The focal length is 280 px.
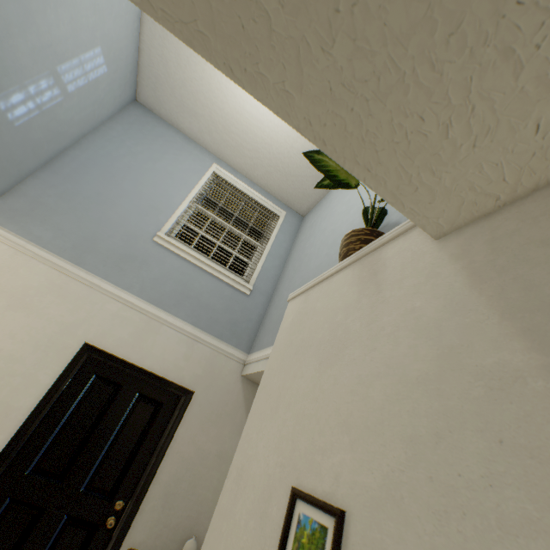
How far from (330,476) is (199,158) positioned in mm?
4139

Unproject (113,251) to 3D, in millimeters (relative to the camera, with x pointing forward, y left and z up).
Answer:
(2947, 1736, 253)

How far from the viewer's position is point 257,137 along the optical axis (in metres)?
3.68

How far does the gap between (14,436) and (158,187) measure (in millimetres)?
2768

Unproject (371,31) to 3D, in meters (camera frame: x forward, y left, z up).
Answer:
(0.51, -0.18, 0.45)

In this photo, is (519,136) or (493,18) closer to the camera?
(493,18)

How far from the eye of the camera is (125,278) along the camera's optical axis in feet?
9.53

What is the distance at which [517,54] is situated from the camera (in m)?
0.47

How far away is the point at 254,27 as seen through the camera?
561 mm

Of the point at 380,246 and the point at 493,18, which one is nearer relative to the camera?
the point at 493,18

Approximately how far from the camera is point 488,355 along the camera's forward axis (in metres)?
0.53

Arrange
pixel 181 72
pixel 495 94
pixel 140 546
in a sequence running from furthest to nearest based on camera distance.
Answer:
1. pixel 181 72
2. pixel 140 546
3. pixel 495 94

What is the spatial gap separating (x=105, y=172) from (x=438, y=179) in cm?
365

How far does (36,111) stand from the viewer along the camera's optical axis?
97.6 inches

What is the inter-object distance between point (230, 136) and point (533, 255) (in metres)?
3.91

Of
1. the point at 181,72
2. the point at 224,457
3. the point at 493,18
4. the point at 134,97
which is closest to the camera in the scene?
the point at 493,18

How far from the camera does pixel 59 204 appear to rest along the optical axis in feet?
9.45

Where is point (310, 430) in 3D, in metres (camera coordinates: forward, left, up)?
(0.86, -0.11, -0.49)

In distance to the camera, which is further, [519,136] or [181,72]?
[181,72]

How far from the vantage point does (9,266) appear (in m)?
2.48

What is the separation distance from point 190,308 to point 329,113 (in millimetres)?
2790

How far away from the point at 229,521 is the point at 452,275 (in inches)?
43.5

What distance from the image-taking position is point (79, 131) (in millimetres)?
3152
